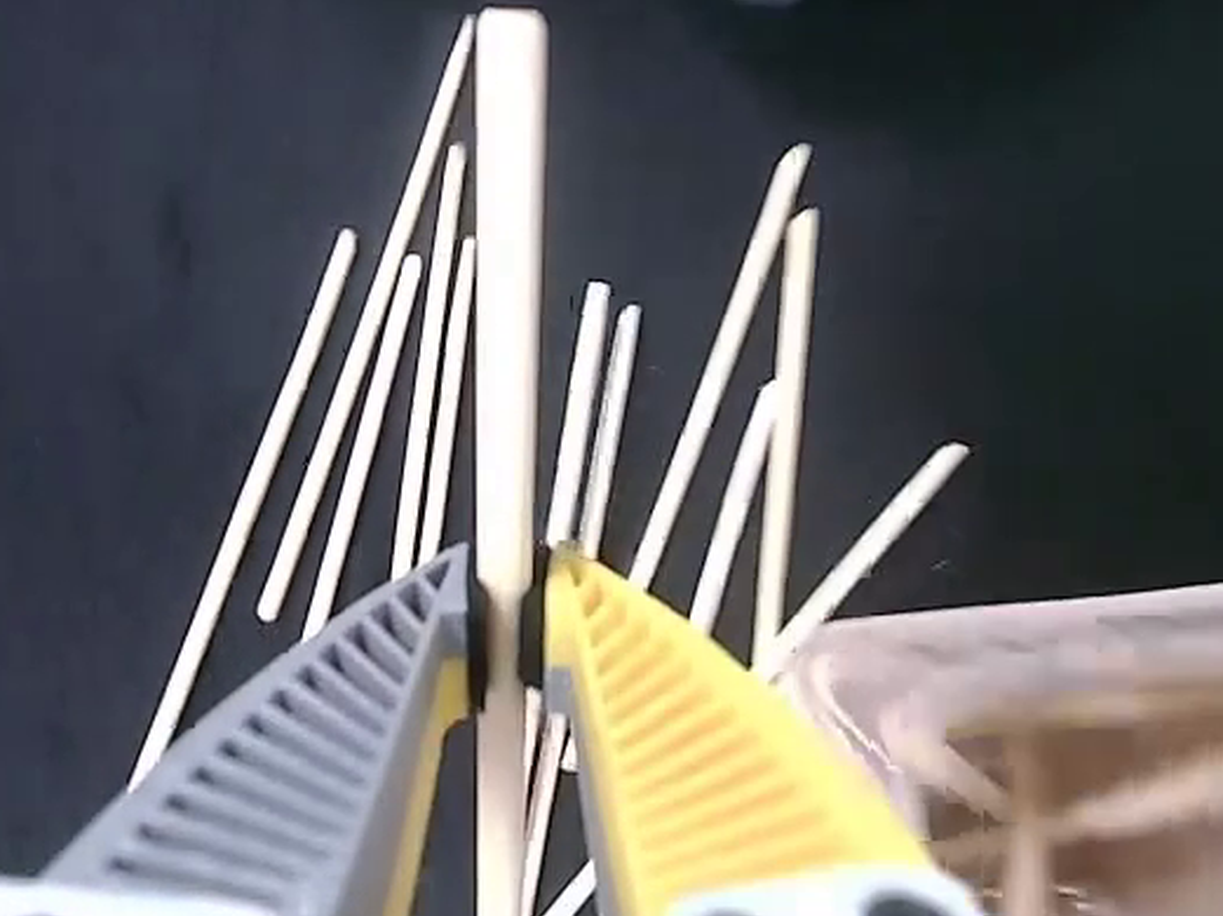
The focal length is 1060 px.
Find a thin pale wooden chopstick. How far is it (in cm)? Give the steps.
Location: (339, 414)
Endpoints: (266, 618), (473, 24)
Apparent span = √((473 − 266)² + (618 − 24)²) = 629 px
Actual span ≈ 20.6 cm
Distance from the camera = focal length × actual span / apparent span = 1060 × 20.6 / 629 = 34.7 cm
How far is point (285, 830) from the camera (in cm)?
8.6
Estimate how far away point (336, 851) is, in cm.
8.4
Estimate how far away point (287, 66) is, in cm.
35.8
